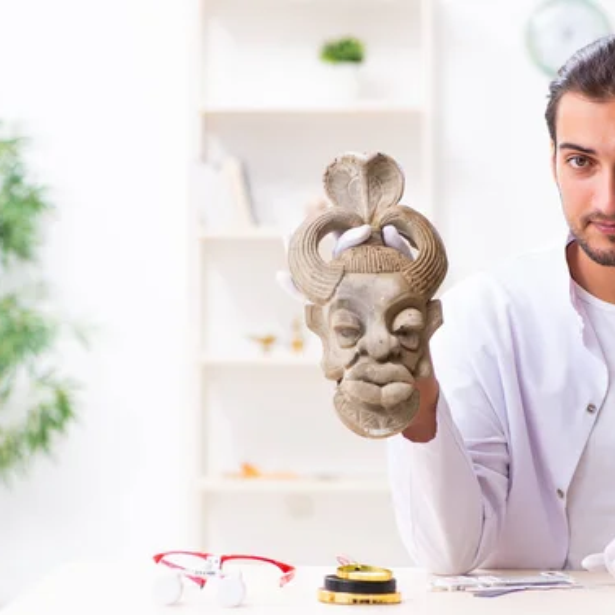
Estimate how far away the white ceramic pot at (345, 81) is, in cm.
427.0
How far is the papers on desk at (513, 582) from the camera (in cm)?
170.0
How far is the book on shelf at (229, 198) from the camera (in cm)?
424.6
